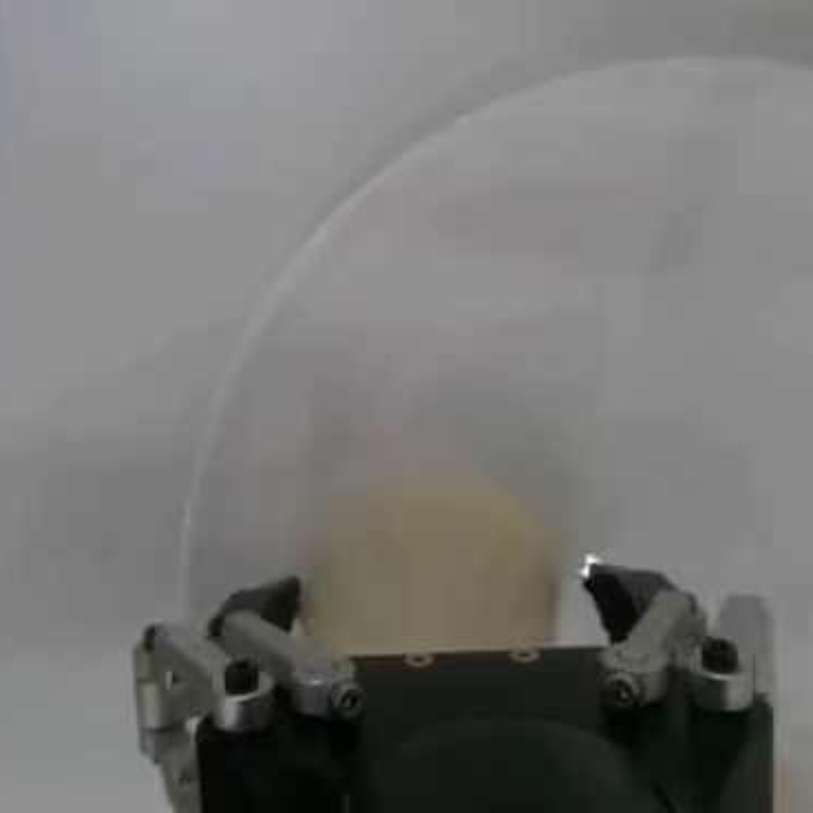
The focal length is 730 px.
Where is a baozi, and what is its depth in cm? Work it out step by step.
Position in the image: (436, 553)
Edge pixels: (317, 564), (553, 564)
Span in the image = 553 - 317 = 236 px
Actual span ≈ 7.7 cm
Depth = focal length × actual span / span in the image = 730 × 7.7 / 236 = 23.8 cm
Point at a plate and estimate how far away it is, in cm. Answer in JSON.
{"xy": [690, 332], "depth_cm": 22.7}
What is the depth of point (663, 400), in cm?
22.8
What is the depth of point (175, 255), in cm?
22.6
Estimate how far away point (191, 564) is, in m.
0.221
